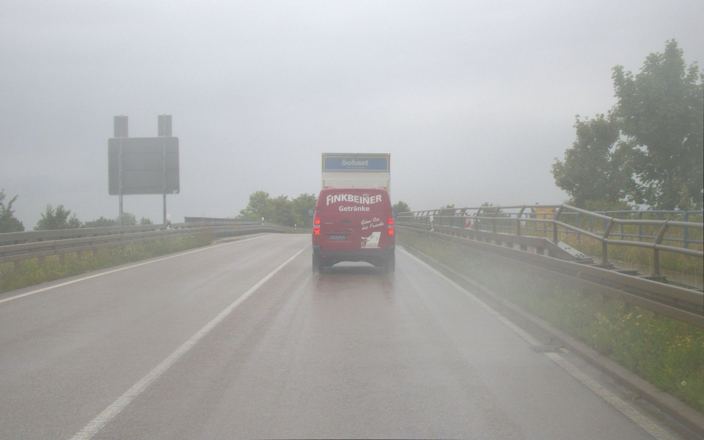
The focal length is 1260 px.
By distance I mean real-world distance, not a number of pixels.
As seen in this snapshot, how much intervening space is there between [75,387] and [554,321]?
715 cm

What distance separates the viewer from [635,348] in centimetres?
1152

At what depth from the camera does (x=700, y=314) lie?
10.8m

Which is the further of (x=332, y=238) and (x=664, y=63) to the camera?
(x=664, y=63)

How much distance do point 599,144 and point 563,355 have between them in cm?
4743

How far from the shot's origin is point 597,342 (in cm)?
1271

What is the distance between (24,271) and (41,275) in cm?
35

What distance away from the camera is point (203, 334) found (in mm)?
14465

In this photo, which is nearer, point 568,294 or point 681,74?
point 568,294

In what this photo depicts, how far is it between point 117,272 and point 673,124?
1878cm

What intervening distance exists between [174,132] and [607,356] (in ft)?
140

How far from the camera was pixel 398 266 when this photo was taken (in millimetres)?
26952

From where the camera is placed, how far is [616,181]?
59.6 meters

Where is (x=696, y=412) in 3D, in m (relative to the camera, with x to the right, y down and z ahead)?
(2.43, 1.37, 8.81)

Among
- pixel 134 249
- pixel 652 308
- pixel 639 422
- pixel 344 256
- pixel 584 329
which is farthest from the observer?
pixel 134 249

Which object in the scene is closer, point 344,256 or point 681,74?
point 344,256

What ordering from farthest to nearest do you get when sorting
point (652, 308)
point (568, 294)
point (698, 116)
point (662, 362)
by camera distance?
point (698, 116)
point (568, 294)
point (652, 308)
point (662, 362)

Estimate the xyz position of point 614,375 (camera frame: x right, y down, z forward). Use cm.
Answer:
(231, 139, 1096)

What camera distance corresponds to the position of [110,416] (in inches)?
349

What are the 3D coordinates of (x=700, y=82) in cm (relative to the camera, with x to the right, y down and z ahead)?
(1069, -403, 3831)

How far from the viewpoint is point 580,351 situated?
1281 centimetres

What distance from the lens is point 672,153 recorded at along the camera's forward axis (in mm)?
38505

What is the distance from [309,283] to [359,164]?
22.3 meters
